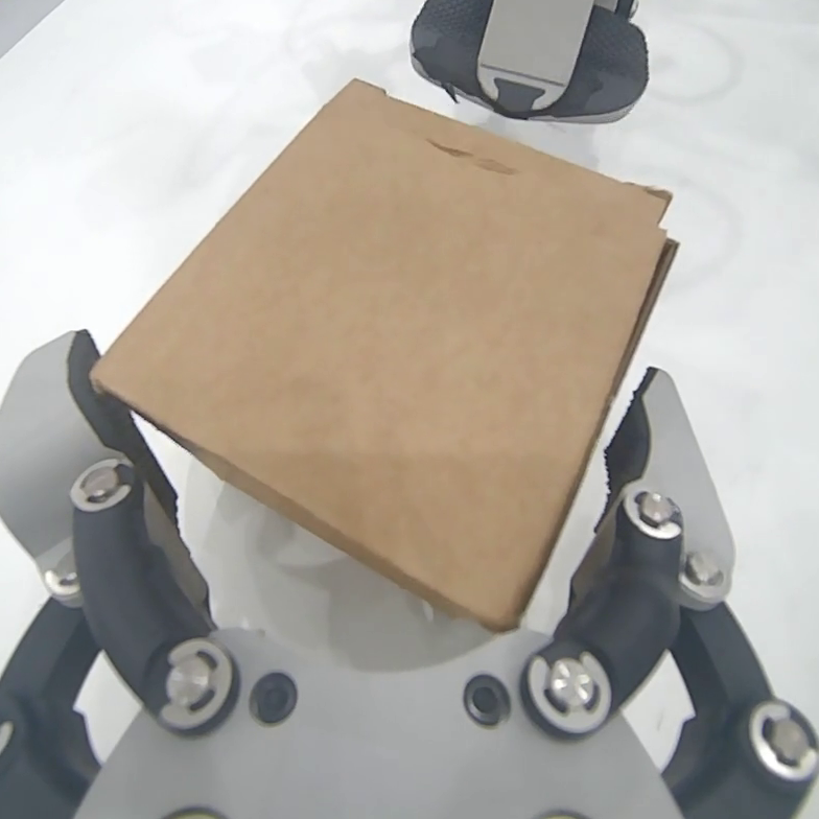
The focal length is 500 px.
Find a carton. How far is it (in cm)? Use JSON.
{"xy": [394, 352], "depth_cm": 9.0}
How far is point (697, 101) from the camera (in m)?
0.232
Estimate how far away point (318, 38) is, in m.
0.260
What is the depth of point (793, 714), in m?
0.061
